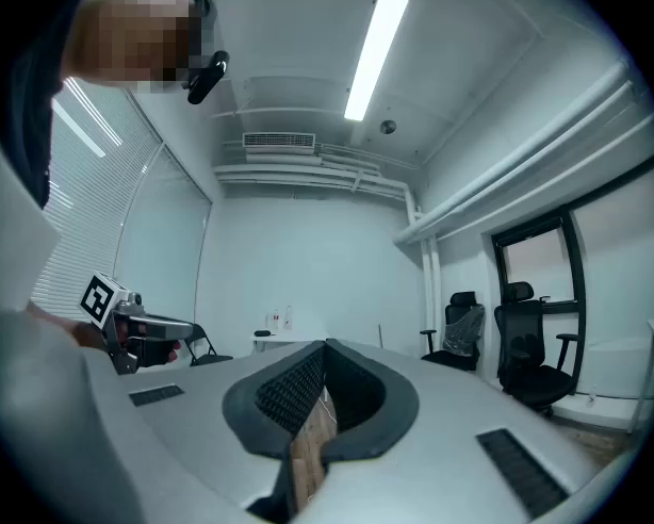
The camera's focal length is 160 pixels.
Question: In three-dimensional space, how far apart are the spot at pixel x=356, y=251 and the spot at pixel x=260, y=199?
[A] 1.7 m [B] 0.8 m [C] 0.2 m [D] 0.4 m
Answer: A

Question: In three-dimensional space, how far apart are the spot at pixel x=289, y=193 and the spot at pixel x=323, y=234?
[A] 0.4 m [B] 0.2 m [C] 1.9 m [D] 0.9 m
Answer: D

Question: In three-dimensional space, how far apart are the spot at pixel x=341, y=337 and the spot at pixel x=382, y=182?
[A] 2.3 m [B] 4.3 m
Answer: A

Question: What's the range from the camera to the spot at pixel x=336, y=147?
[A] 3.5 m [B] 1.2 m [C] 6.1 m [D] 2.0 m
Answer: D

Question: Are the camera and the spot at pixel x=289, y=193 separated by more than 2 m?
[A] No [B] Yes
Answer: B

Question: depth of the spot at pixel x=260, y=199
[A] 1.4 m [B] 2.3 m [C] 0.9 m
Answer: B

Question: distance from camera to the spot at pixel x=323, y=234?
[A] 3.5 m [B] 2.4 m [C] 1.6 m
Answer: B

